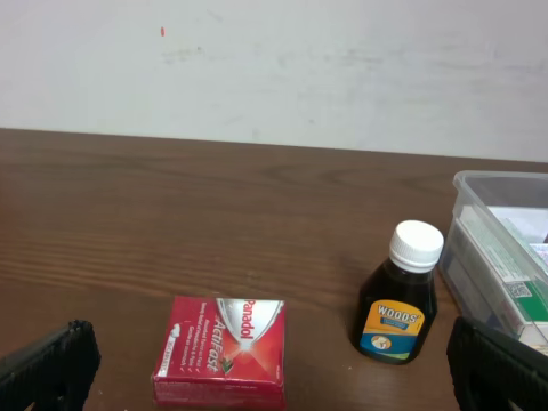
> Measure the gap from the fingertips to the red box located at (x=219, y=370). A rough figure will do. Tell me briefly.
About 162 millimetres straight-line.
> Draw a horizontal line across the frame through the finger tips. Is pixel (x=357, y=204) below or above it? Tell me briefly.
In the frame, pixel (x=357, y=204) is above the finger tips.
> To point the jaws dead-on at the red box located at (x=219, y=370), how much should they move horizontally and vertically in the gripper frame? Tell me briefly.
Move 28 millimetres to the left and 127 millimetres down.
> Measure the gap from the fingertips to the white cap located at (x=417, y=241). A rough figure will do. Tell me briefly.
About 165 millimetres straight-line.
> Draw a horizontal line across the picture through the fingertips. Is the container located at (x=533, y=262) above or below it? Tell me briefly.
The container located at (x=533, y=262) appears above the fingertips in the picture.
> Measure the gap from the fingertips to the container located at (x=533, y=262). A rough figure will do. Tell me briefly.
About 239 millimetres straight-line.
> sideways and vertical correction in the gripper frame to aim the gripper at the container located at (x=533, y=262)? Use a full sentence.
Move the gripper 183 millimetres to the right and 71 millimetres down.
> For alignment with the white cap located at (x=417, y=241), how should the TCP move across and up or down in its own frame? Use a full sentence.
The gripper should go 95 millimetres to the right and 48 millimetres down.
